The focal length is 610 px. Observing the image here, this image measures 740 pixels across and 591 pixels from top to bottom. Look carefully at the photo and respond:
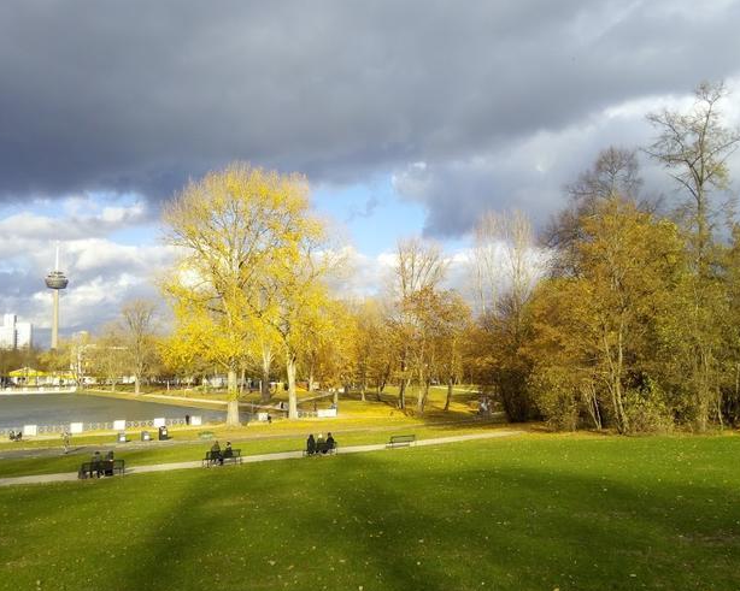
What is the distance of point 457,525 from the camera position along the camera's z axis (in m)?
12.9

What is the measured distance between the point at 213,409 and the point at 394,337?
28.5 m

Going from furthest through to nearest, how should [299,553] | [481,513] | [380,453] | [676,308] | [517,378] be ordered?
[517,378] > [676,308] > [380,453] > [481,513] > [299,553]

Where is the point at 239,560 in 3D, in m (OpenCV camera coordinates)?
(-2.46, 4.99, 11.34)

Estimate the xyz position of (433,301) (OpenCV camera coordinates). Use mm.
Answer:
(5627, 558, 53788)

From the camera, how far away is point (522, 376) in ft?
137

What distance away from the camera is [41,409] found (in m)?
78.4

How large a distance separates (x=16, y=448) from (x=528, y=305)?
33.0 meters

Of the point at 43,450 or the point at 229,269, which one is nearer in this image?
the point at 43,450

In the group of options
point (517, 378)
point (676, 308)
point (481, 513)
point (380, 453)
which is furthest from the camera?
point (517, 378)

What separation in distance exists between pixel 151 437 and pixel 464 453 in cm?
2237

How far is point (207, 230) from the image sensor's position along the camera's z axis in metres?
42.9

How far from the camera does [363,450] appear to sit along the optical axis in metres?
27.6

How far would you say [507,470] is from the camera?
19501 mm

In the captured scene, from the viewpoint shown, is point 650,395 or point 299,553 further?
point 650,395

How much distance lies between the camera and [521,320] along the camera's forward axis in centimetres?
4197

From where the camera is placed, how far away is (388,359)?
66745 millimetres

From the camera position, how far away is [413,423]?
47114 mm

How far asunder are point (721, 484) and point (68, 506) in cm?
1762

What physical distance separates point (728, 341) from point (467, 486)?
2219 cm

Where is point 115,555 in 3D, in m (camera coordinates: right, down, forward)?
(-5.12, 5.23, 12.14)

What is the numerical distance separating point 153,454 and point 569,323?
72.4ft

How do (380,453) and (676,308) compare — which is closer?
(380,453)
